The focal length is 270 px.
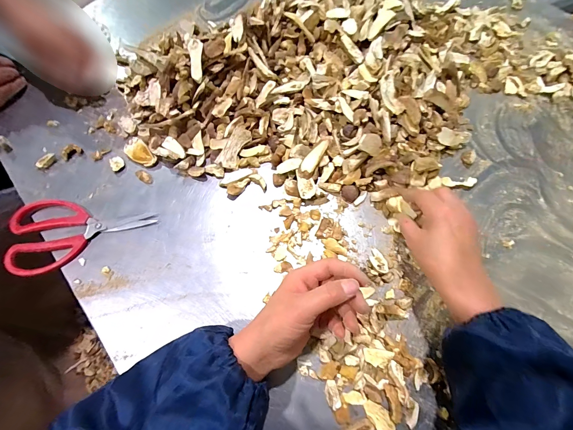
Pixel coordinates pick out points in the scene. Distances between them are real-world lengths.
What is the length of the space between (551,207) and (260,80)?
1.582 feet

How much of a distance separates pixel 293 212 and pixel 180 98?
25.9cm

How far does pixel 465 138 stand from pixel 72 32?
645 millimetres

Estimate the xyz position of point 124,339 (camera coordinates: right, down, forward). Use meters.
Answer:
(-0.193, 0.149, 0.326)

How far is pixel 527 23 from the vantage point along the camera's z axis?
0.567 m

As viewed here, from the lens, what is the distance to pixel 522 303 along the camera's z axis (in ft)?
1.122

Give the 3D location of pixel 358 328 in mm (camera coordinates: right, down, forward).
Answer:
(85, 134, 324)

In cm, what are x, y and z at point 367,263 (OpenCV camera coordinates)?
(10.6, 6.3, 35.7)

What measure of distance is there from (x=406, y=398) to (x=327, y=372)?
0.289 feet

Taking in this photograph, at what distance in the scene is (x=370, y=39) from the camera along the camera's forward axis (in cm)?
42.3

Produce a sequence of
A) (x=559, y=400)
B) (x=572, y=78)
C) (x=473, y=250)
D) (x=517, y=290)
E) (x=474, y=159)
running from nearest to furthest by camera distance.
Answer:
1. (x=559, y=400)
2. (x=473, y=250)
3. (x=517, y=290)
4. (x=474, y=159)
5. (x=572, y=78)

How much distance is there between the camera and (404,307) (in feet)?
1.092

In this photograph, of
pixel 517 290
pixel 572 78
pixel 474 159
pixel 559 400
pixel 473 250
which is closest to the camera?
pixel 559 400

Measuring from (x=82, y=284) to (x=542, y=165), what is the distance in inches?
27.14

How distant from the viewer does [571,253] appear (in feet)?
1.213

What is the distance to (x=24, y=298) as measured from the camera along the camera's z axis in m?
0.714

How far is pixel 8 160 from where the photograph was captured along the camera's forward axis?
0.428 metres

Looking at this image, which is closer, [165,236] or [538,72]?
[165,236]

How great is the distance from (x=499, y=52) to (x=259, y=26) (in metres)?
0.456

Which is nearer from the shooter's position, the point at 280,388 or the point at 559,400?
the point at 559,400

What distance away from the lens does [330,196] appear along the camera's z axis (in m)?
0.401

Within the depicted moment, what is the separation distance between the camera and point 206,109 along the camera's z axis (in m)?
0.440
